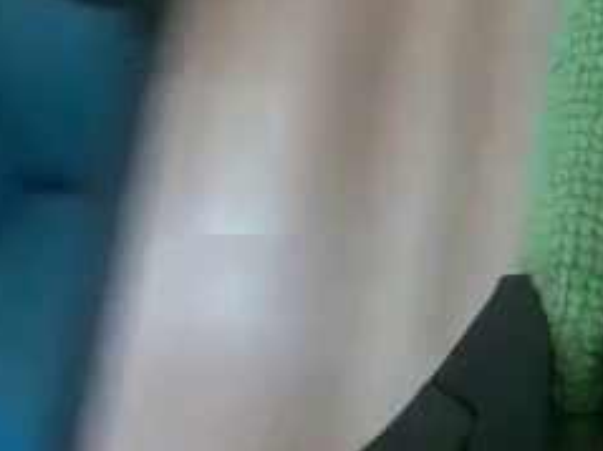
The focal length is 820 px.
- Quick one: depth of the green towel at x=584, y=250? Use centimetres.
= 9.1
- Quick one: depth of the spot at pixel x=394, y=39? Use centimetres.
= 19.2
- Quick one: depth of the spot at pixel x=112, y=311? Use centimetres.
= 23.0
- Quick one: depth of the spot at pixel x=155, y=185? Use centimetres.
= 23.0
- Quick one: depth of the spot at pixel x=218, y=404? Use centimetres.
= 20.3
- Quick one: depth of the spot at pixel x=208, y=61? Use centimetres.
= 22.7
